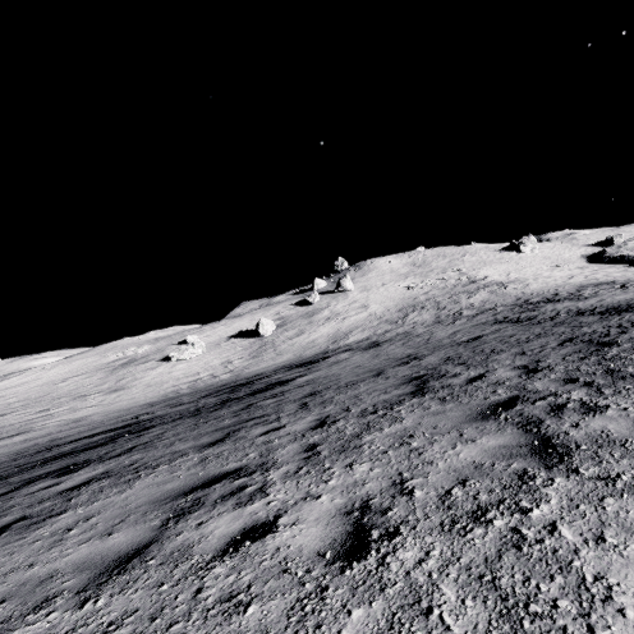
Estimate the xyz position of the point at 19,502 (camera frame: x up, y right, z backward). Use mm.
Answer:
(-3025, -4805, -6806)

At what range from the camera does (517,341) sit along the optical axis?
1195cm

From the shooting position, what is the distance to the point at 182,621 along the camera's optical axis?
8.93ft

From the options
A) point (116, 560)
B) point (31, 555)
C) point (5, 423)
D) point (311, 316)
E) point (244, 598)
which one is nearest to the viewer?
point (244, 598)

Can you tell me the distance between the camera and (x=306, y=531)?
139 inches

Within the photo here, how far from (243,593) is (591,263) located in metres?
69.3

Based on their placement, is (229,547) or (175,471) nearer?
(229,547)

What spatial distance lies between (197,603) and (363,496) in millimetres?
1695

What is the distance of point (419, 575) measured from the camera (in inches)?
104

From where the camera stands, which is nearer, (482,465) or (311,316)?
(482,465)

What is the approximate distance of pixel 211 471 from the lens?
19.5 feet

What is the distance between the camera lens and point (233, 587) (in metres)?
2.97

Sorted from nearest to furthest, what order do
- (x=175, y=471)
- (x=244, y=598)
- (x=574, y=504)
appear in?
1. (x=244, y=598)
2. (x=574, y=504)
3. (x=175, y=471)

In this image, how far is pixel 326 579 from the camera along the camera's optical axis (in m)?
2.82

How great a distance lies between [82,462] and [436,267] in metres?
66.2

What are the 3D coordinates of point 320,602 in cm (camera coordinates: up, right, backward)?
(-182, 2, -260)

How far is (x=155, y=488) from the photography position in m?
5.71

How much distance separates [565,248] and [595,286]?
49166mm

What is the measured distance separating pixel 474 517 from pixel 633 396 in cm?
320

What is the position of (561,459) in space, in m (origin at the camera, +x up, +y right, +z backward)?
(-1.34, 2.29, -3.74)

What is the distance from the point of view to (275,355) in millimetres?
38596

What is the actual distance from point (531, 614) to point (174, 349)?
5204 cm

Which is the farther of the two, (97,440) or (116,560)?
(97,440)
